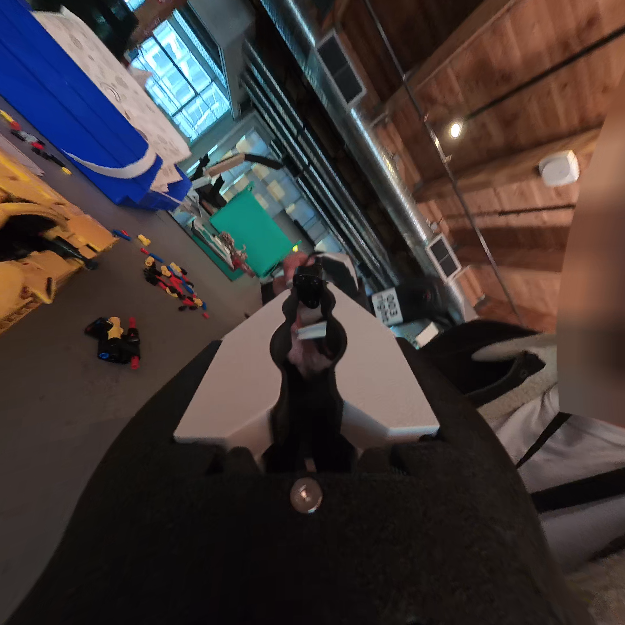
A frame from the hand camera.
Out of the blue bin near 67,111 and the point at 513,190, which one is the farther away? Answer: the point at 513,190
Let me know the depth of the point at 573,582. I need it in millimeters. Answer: approximately 172 mm
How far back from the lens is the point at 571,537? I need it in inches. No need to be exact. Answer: approximately 9 in
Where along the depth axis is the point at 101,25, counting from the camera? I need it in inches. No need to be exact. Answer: approximately 40 in
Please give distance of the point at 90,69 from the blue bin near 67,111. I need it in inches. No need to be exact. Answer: approximately 5 in
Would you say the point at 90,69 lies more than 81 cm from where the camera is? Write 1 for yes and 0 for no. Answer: 0
